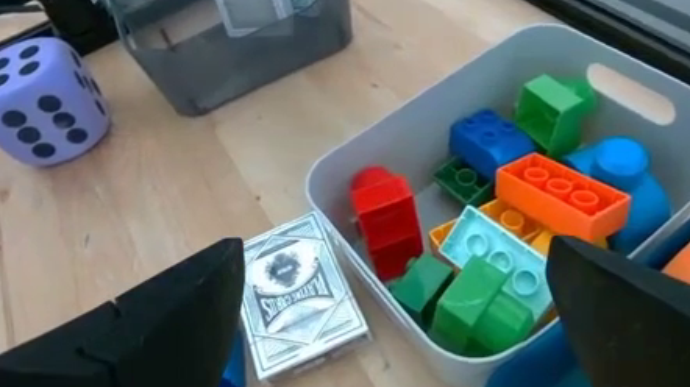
> In this picture, how far from the camera is the point at (584, 7) in metres? Digits only.
0.405
> In this picture, how far from the camera is the point at (425, 180) in metres? Digits only.
0.340
> In this picture, how far from the camera is the point at (650, 35) in metres? Digits only.
0.367
> In this picture, how far from the camera is the point at (561, 88) in metres? Digits only.
0.294
